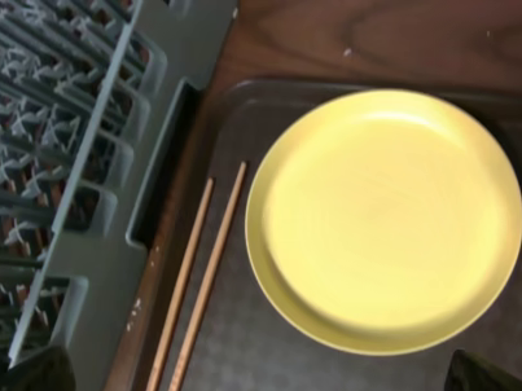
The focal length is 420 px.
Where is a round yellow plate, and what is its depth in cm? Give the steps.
Position in the image: (385, 205)
Edge pixels: (384, 91), (384, 354)
Apparent size = 354 - 91 = 263 px
Real size ≈ 18.6 cm
Depth = focal length × real size / apparent size = 420 × 18.6 / 263 = 29.7 cm
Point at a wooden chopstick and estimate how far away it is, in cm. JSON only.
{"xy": [204, 293], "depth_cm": 35.0}
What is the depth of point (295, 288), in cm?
32.1
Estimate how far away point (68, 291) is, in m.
0.327
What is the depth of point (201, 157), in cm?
37.5
